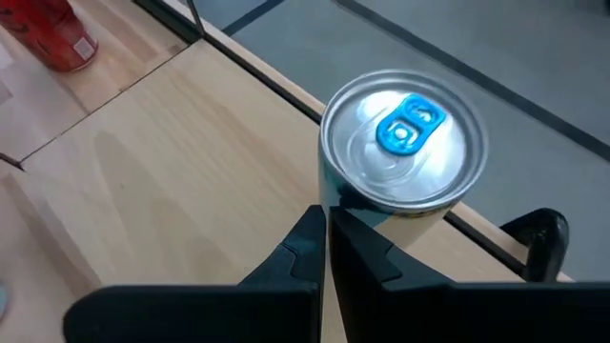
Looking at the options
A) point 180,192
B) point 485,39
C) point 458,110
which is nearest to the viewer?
point 458,110

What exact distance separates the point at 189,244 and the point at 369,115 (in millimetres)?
173

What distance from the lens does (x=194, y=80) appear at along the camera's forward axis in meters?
0.290

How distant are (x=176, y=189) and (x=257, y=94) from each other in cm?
10.8

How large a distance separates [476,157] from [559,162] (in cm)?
142.2

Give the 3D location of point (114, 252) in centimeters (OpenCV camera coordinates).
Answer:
(-13.6, 5.9, 22.0)

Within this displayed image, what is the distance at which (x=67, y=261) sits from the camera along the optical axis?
0.867 ft

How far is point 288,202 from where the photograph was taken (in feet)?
0.758

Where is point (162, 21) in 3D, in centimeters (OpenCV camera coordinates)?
(-18.3, -19.4, 39.7)

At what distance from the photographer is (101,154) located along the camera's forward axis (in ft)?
0.847

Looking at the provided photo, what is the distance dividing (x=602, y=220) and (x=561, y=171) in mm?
202

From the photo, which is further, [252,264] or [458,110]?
[252,264]

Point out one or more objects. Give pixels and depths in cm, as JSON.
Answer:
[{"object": "slim silver-and-blue can", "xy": [400, 157], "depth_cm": 9.4}]

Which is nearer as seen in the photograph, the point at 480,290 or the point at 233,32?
the point at 480,290

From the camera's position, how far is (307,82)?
141.0cm

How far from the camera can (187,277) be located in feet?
0.690

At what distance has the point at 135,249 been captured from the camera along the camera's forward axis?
0.221 metres

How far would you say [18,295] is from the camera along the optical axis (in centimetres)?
25.3
